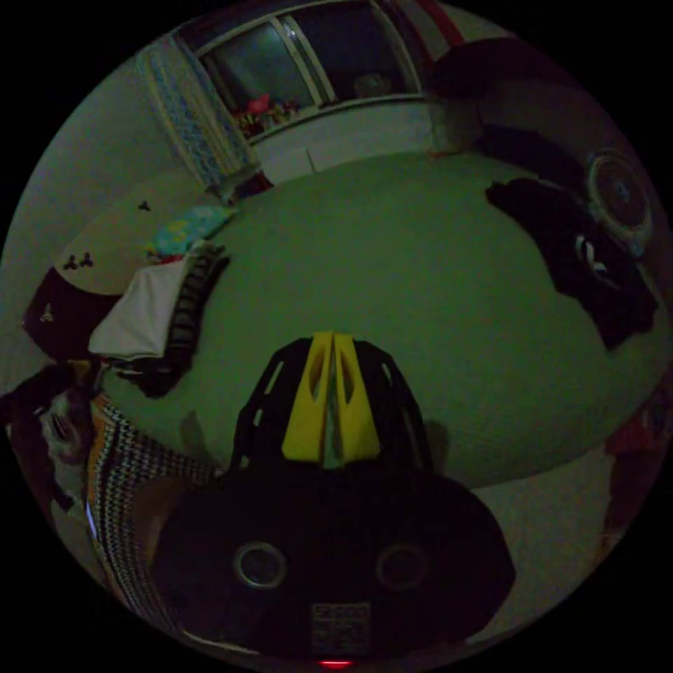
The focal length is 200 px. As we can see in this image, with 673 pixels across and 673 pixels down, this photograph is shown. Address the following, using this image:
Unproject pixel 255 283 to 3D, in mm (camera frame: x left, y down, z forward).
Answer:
(202, -143, 443)

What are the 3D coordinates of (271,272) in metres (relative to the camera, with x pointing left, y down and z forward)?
(0.162, -0.169, 0.445)

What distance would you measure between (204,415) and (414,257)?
486 mm

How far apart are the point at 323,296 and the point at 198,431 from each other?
0.349 m

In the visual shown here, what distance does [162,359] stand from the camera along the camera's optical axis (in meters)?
0.335

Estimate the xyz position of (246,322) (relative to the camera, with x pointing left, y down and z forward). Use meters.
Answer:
(0.189, -0.041, 0.378)

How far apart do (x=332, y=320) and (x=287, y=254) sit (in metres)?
0.280

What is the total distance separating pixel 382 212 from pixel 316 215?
9.20 inches

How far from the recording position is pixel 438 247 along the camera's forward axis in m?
0.320

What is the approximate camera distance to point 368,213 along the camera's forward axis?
1.545 feet

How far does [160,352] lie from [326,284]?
1.268ft

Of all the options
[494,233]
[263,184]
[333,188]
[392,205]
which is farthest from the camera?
[263,184]

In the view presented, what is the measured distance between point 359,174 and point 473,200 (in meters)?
0.687

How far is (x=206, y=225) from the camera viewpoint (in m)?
0.966

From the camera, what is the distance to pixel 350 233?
432 millimetres

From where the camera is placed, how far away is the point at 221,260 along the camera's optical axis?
562mm

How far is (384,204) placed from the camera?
1.586ft

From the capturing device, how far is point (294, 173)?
132.1 cm

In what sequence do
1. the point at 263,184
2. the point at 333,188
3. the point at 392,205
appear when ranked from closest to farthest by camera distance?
the point at 392,205
the point at 333,188
the point at 263,184

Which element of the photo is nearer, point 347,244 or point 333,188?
point 347,244

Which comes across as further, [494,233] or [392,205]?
[392,205]

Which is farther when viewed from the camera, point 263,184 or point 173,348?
point 263,184

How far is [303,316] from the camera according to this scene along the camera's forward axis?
0.330m
